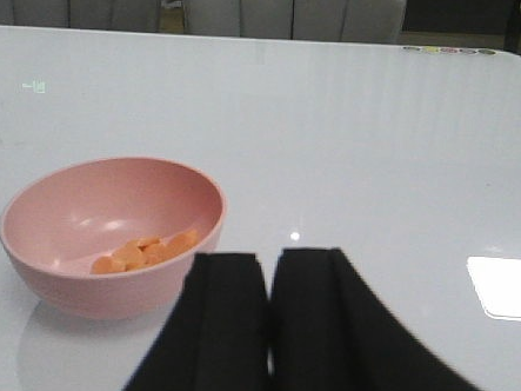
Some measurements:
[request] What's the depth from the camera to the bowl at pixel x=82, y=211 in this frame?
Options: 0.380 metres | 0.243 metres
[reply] 0.380 metres
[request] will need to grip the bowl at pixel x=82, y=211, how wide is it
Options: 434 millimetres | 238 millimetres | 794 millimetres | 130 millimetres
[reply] 130 millimetres
